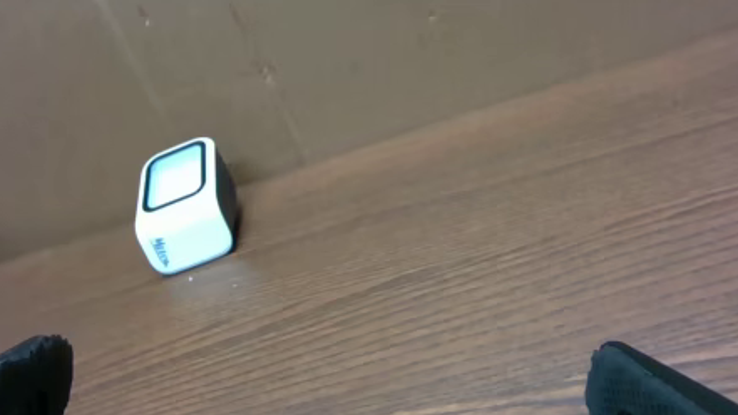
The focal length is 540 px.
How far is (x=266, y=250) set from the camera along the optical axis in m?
0.519

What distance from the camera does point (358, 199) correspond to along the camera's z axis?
535 mm

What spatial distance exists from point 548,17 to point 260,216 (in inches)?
14.25

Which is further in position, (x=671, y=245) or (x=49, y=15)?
(x=49, y=15)

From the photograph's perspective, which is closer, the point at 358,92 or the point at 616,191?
the point at 616,191

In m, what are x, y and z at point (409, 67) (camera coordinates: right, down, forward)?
(0.043, -0.152, 0.584)

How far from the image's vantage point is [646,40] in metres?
0.555

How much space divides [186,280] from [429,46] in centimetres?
34.5

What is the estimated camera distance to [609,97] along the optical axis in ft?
1.724

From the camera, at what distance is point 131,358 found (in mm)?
446

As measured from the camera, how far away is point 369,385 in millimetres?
337

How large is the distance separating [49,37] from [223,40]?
0.208m

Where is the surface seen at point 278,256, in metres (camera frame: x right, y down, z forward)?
(-0.084, 0.045, 0.499)

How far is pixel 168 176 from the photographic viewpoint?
55.1cm

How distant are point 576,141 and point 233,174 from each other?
397mm

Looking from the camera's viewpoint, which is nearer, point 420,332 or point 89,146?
point 420,332

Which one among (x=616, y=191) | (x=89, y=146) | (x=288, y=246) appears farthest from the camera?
(x=89, y=146)

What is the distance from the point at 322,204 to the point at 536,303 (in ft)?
0.865

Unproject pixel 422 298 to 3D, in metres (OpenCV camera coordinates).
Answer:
(0.036, 0.063, 0.387)

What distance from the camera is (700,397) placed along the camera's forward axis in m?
0.075

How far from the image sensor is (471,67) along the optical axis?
0.581 m

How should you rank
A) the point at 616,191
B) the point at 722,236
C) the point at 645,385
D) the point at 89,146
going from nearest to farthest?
1. the point at 645,385
2. the point at 722,236
3. the point at 616,191
4. the point at 89,146

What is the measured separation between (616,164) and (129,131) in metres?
0.535
